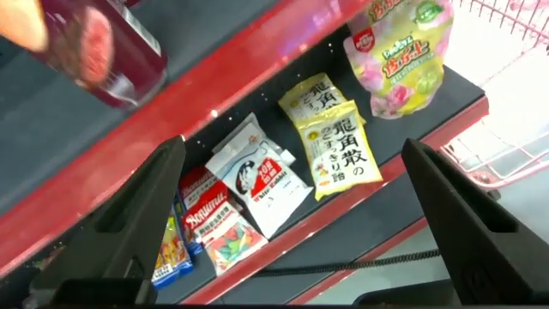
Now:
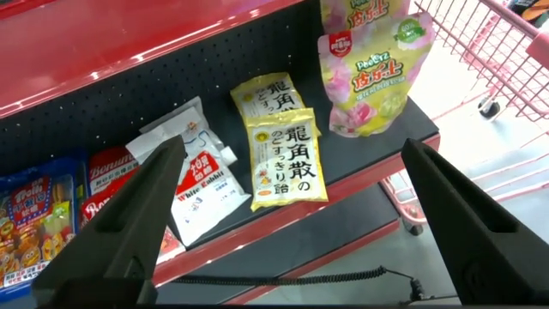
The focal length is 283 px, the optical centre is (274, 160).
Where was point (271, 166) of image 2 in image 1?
[326, 159]
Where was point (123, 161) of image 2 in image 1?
[205, 179]
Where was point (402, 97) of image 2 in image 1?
[437, 70]
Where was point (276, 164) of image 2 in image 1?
[330, 156]
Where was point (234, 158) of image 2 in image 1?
[293, 158]
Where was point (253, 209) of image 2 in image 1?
[317, 199]
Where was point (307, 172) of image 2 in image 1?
[359, 158]
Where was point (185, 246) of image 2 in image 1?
[267, 239]
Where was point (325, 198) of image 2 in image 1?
[380, 178]
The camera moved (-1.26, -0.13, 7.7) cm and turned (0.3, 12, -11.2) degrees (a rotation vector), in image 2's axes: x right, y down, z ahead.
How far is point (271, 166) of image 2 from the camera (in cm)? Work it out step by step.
In image 1: (326, 159)
Lens distortion: small
With the camera's turn undone = (326, 159) rotated by (-0.3, -12, 11.2) degrees = (266, 165)
Disparity in x = 266 - 271 = -5 px, too small to triangulate
Estimated depth: about 49.9 cm
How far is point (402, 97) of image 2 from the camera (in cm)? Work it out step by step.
In image 1: (437, 70)
Lens distortion: small
With the camera's turn undone = (437, 70) rotated by (-0.3, -12, 11.2) degrees = (378, 105)
Disparity in x = 378 - 402 = -24 px
Pixels from centre = 378 - 274 = 104 px
Depth = (focal length * move right - pixels from centre * move ahead) / disparity = (283 * (-1.26) - 104 * 7.7) / (-24) = (-356.58 - 800.8) / (-24) = -1157.38 / (-24) = 48.2 cm
